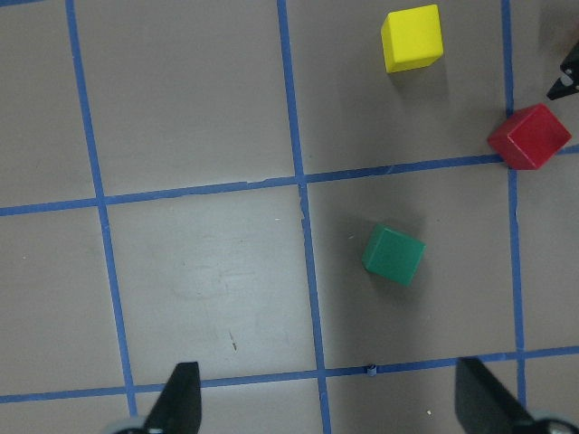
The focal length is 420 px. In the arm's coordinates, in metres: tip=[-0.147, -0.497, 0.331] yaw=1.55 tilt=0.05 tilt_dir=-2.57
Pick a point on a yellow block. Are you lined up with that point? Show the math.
Yellow block: pixel (411, 32)
Where the gripper would land: (313, 247)
Gap right in the image: about 0.101 m
Gap up in the image: about 0.222 m
Image right, in the arm's axes = (cos(yaw), sin(yaw)) = (cos(1.55), sin(1.55)) = (0.021, 1.000)
Image up, in the arm's axes = (-sin(yaw), cos(yaw)) = (-1.000, 0.021)
Move = gap right * image right + gap up * image up = 0.101 * (0.021, 1.000) + 0.222 * (-1.000, 0.021) = (-0.220, 0.106) m
Target = tip + move = (-0.147, -0.497) + (-0.220, 0.106) = (-0.367, -0.391) m
Length of the move = sqrt((-0.220)^2 + 0.106^2) = 0.244 m
Lined up (within 0.02 m)? 0.244 >= 0.02, so no
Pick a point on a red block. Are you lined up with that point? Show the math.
Red block: pixel (531, 136)
Where the gripper would land: (313, 247)
Gap right in the image: about 0.224 m
Gap up in the image: about 0.118 m
Image right, in the arm's axes = (cos(yaw), sin(yaw)) = (cos(1.55), sin(1.55)) = (0.021, 1.000)
Image up, in the arm's axes = (-sin(yaw), cos(yaw)) = (-1.000, 0.021)
Move = gap right * image right + gap up * image up = 0.224 * (0.021, 1.000) + 0.118 * (-1.000, 0.021) = (-0.113, 0.226) m
Target = tip + move = (-0.147, -0.497) + (-0.113, 0.226) = (-0.260, -0.271) m
Length of the move = sqrt((-0.113)^2 + 0.226^2) = 0.253 m
Lined up (within 0.02 m)? 0.253 >= 0.02, so no
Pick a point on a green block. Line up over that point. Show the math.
Green block: pixel (393, 253)
Where the gripper would land: (313, 247)
Gap right in the image: about 0.084 m
Gap up in the image: about -0.001 m
Image right, in the arm's axes = (cos(yaw), sin(yaw)) = (cos(1.55), sin(1.55)) = (0.021, 1.000)
Image up, in the arm's axes = (-sin(yaw), cos(yaw)) = (-1.000, 0.021)
Move = gap right * image right + gap up * image up = 0.084 * (0.021, 1.000) + (-0.001) * (-1.000, 0.021) = (0.003, 0.084) m
Target = tip + move = (-0.147, -0.497) + (0.003, 0.084) = (-0.144, -0.413) m
Length of the move = sqrt(0.003^2 + 0.084^2) = 0.084 m
Already lined up (within 0.02 m)? 0.084 >= 0.02, so no
